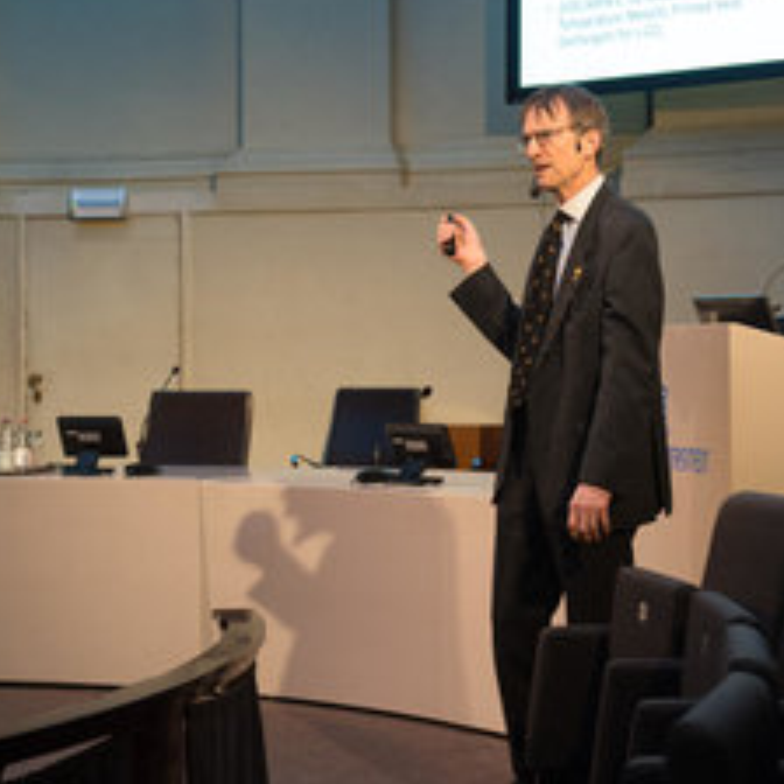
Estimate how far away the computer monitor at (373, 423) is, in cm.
583.2
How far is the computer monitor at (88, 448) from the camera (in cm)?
528.9
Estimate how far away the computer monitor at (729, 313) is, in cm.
403.9
